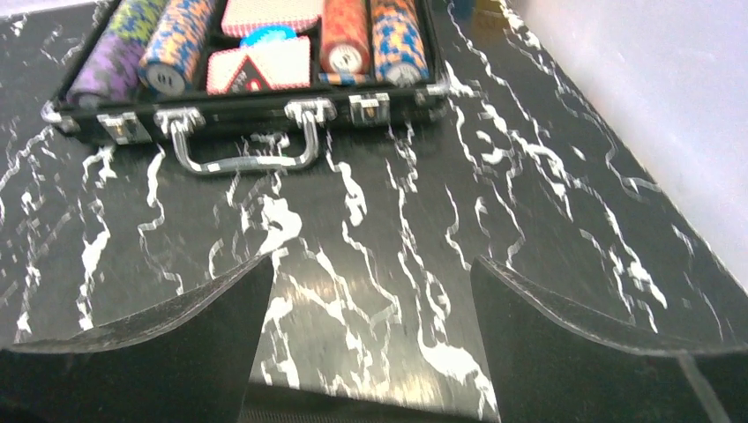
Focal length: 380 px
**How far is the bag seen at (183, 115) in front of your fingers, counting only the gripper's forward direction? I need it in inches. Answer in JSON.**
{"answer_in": 5.8}

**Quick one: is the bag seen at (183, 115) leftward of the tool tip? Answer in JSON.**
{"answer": true}

